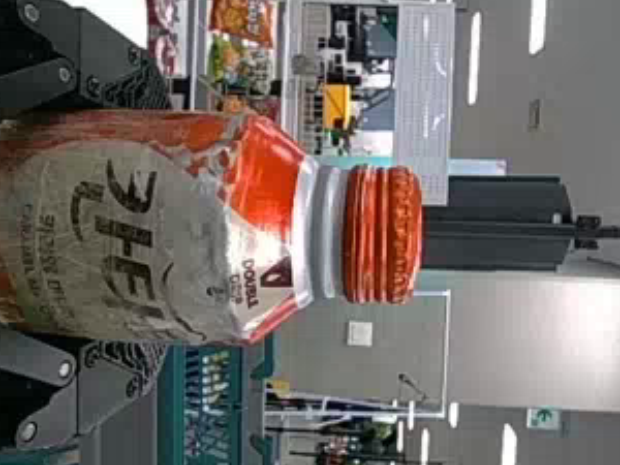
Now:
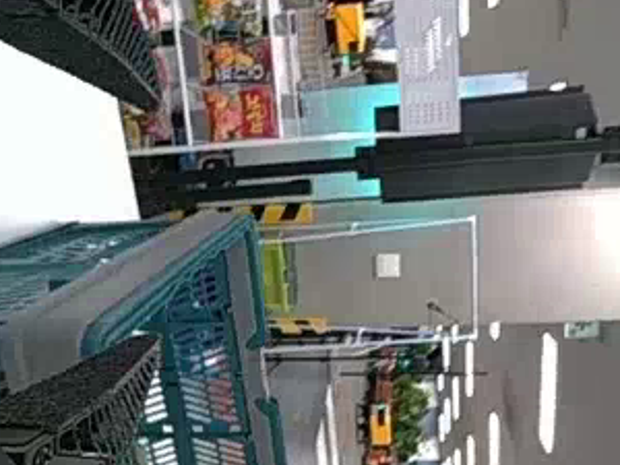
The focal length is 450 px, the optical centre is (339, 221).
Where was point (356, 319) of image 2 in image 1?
[321, 387]
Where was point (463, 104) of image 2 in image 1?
[452, 180]
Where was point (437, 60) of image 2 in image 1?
[430, 137]
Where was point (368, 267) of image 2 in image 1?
[340, 333]
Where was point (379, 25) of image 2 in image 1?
[363, 108]
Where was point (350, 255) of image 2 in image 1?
[322, 319]
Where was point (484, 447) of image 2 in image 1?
out of view
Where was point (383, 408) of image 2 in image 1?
out of view
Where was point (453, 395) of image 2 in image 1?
out of view
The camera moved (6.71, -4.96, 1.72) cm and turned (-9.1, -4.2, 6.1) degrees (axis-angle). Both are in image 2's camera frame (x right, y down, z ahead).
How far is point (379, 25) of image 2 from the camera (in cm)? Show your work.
In image 1: (363, 108)
Lens distortion: small
Without the rotation = (363, 108) rotated by (9.1, 4.2, -6.1) degrees = (382, 23)
Disparity in x = 382 - 379 = 3 px, too small to triangulate
Estimated depth ≈ 830.6 cm
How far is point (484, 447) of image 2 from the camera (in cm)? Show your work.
In image 1: out of view, so can't triangulate
Estimated depth ≈ 671.9 cm
